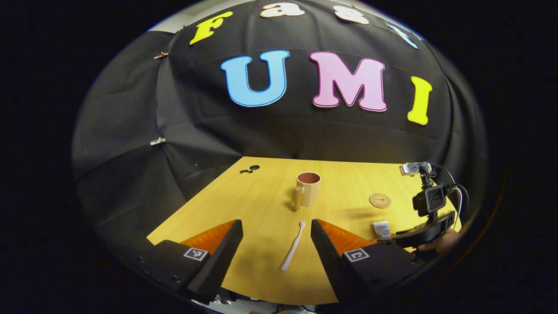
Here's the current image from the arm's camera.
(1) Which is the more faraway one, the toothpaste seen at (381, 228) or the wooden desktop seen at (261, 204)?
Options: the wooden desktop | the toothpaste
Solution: the wooden desktop
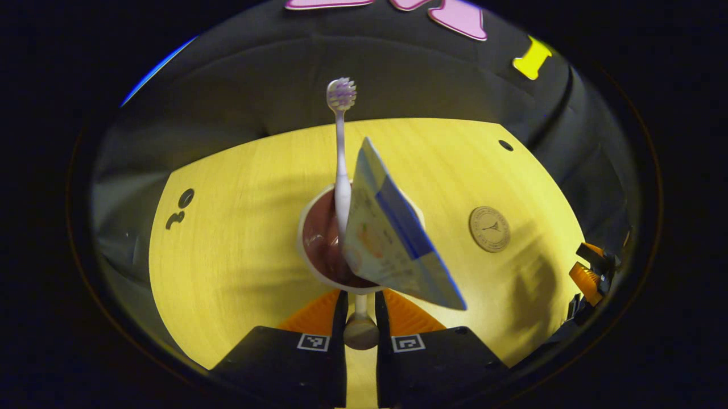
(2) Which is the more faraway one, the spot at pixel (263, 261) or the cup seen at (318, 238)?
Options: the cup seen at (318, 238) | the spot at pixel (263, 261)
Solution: the spot at pixel (263, 261)
